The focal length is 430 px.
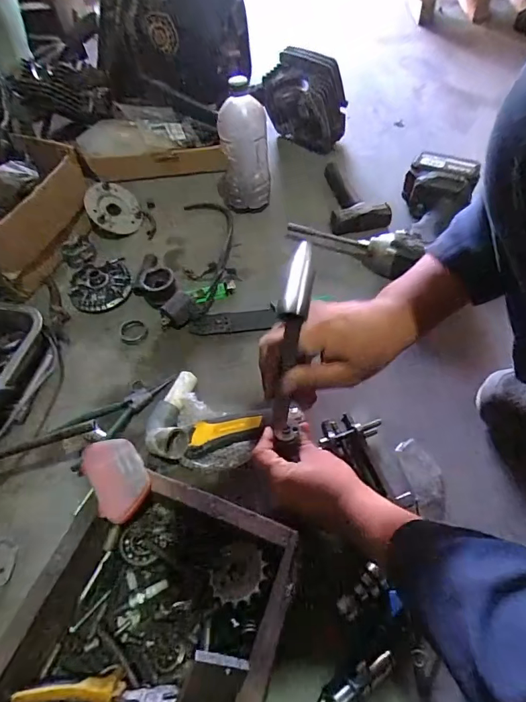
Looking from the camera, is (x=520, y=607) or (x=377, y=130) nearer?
(x=520, y=607)

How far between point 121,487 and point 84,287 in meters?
0.38

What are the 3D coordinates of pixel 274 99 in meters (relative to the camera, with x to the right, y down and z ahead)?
(0.023, -0.498, 0.843)

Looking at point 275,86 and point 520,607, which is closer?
point 520,607

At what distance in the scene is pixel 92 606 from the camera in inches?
16.96

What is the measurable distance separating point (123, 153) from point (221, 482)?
67.4 cm

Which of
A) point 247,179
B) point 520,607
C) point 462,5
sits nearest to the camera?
point 520,607

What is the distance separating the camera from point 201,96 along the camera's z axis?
1152 millimetres

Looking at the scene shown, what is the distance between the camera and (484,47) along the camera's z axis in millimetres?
1237

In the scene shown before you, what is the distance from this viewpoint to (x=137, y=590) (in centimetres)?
43.2

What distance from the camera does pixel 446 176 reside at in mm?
709

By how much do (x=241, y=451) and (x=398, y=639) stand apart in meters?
0.25

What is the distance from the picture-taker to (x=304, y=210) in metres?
0.88

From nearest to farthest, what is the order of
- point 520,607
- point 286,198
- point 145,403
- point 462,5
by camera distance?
point 520,607
point 145,403
point 286,198
point 462,5

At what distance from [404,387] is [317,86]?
619 millimetres

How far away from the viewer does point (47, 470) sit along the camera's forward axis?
1.727ft

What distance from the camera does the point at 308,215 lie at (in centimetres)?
89.0

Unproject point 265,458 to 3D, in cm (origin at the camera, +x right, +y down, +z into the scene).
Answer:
(0.2, 11.3, 44.9)

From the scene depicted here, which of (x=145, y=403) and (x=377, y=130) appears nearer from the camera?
(x=145, y=403)

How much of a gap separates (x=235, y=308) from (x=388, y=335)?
348 mm

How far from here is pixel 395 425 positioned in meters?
0.55

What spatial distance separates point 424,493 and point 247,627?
0.24m

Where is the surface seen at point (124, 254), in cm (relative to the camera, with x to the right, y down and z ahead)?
(-25.2, -17.6, 77.4)
